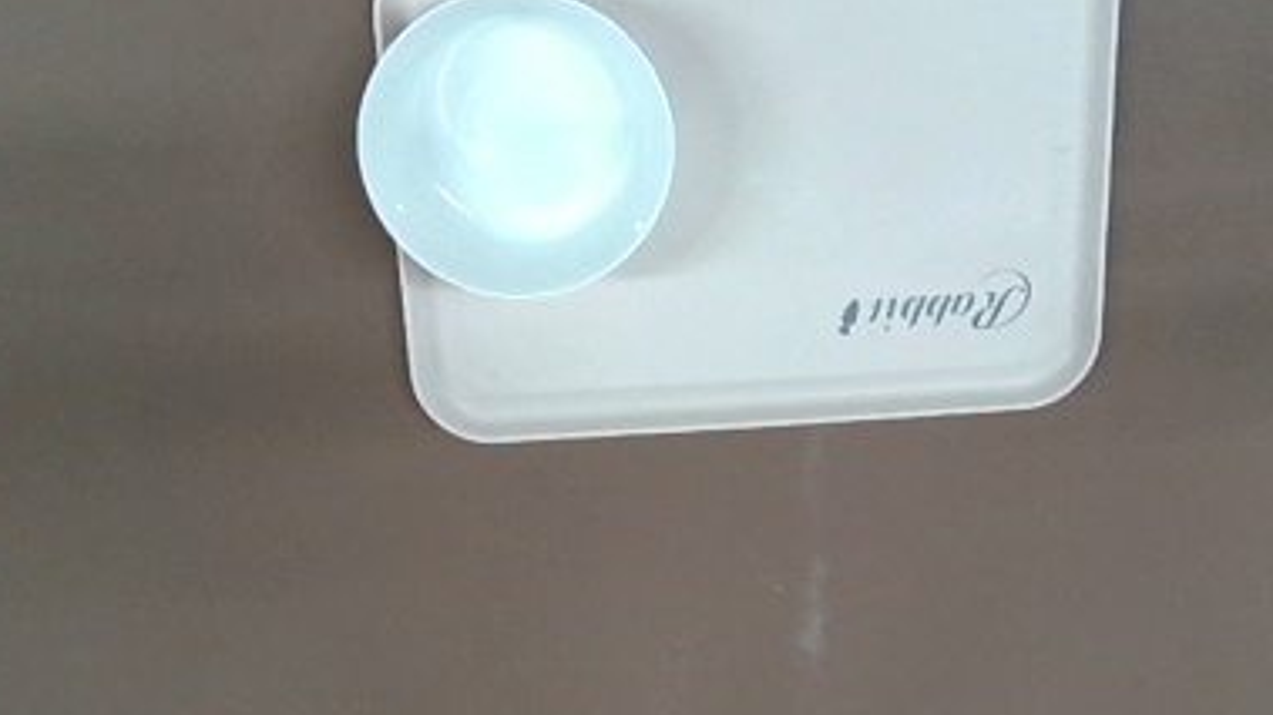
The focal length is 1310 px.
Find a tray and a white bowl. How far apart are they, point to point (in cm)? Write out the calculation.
Tray: pixel (874, 243), depth ≈ 57.0 cm
White bowl: pixel (515, 139), depth ≈ 53.0 cm
Gap across the image ≈ 15.8 cm
Depth gap = 57.0 − 53.0 = 4.0 cm
Straight-line distance = √(gap across the image² + depth gap²) = √(15.8² + 4.0²) = 16.3 cm
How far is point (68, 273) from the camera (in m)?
0.55
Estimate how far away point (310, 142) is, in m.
0.54
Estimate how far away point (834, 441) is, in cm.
59.6
